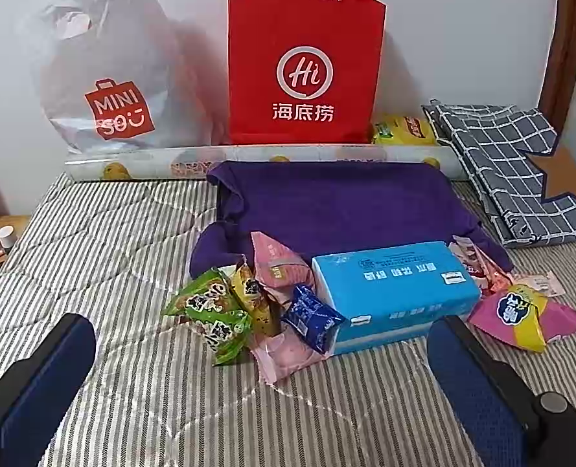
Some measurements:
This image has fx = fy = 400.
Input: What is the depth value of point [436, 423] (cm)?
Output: Point [436, 423] sits about 30.8 centimetres away.
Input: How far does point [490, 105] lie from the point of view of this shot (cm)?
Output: It's about 71.8 centimetres away.
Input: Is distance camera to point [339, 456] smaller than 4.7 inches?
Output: no
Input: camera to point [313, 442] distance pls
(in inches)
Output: Approximately 11.6 inches.
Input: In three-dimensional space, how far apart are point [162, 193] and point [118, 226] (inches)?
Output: Roughly 3.6 inches in a straight line.
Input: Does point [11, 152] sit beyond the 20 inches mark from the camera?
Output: yes
